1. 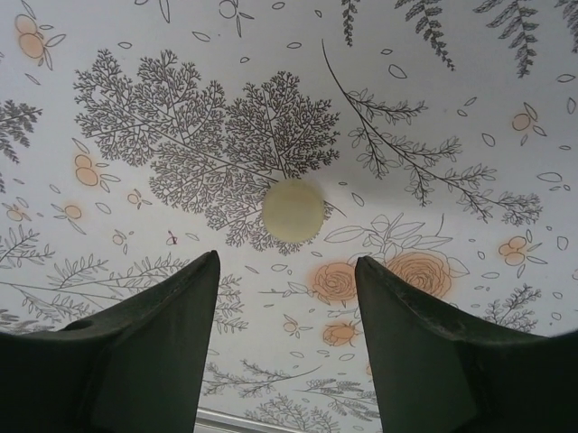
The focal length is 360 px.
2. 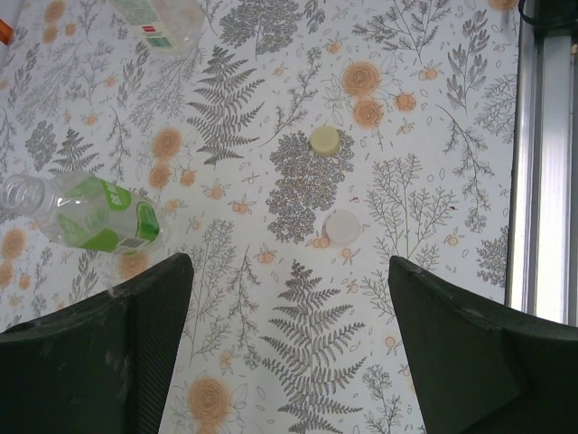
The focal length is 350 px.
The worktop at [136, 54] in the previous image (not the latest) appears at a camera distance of 15 cm.
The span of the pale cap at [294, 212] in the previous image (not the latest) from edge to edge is 3 cm.
